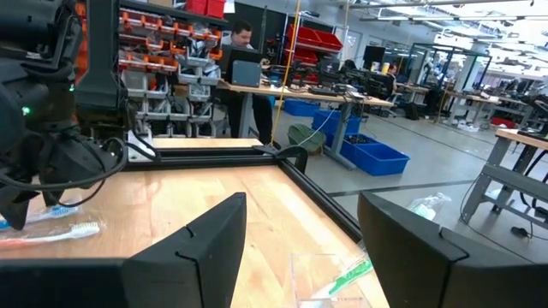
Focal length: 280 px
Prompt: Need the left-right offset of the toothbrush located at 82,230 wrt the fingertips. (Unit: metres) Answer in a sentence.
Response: The horizontal offset in the image from the tool tip to the toothbrush located at 82,230 is 0.269 metres to the left.

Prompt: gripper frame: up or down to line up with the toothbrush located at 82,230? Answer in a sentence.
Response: In the tool frame, pointing straight at the toothbrush located at 82,230 requires the gripper to move down.

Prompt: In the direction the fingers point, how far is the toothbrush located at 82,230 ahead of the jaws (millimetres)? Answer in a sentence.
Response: Along where the gripper points, the separation between its tips and the toothbrush located at 82,230 is 211 millimetres.

